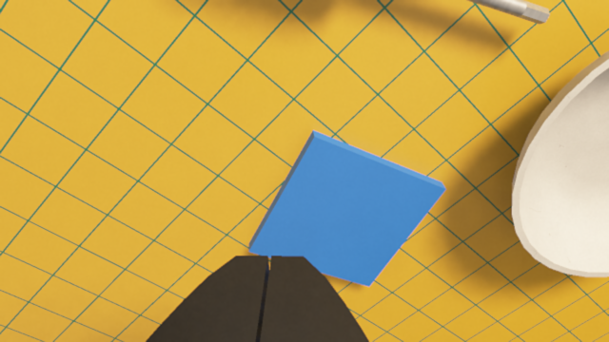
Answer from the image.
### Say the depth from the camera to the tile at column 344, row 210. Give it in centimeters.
20.4

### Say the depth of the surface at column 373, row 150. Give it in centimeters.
19.4

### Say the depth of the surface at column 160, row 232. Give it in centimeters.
20.7

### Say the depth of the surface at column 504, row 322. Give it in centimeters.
27.0

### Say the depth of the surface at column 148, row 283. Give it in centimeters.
22.4

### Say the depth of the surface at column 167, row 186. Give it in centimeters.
19.4

